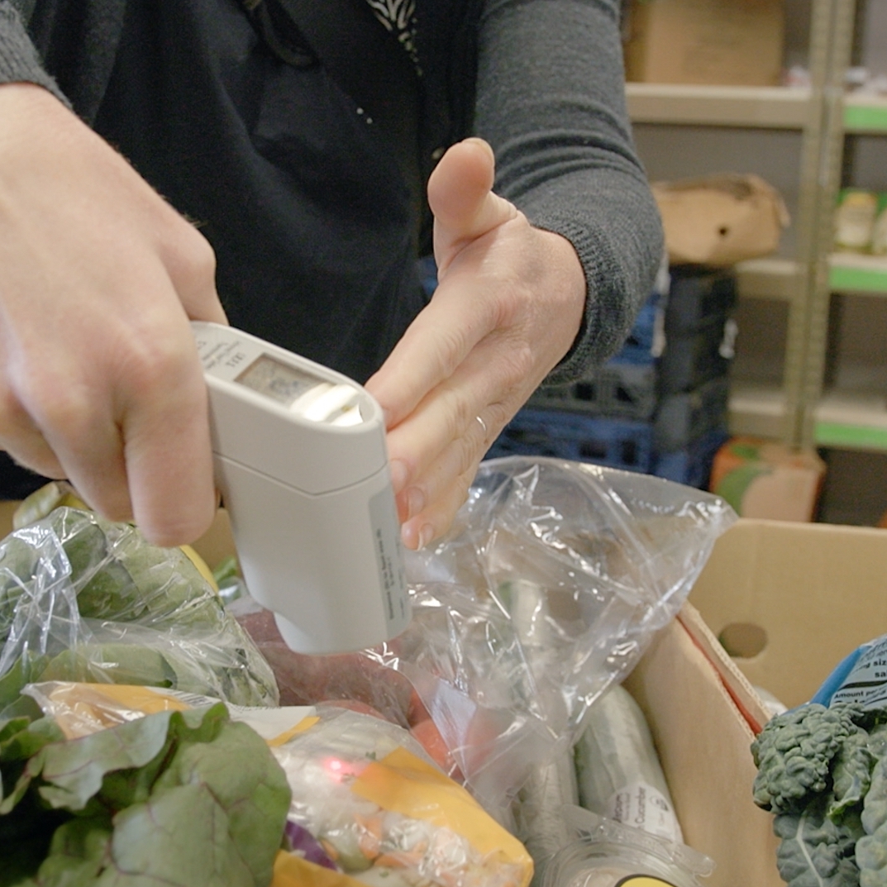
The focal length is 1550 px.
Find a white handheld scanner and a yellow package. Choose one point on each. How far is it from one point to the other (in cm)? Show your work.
White handheld scanner: at (304, 492), depth ≈ 62.7 cm
Yellow package: at (350, 825), depth ≈ 61.8 cm
Difference across the image ≈ 13.4 cm
Depth difference = 62.7 − 61.8 = 0.9 cm
Straight-line distance = √(difference across the image² + depth difference²) = √(13.4² + 0.9²) = 13.4 cm
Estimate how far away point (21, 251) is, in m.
0.577
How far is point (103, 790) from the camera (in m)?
0.585
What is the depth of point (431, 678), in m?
0.838
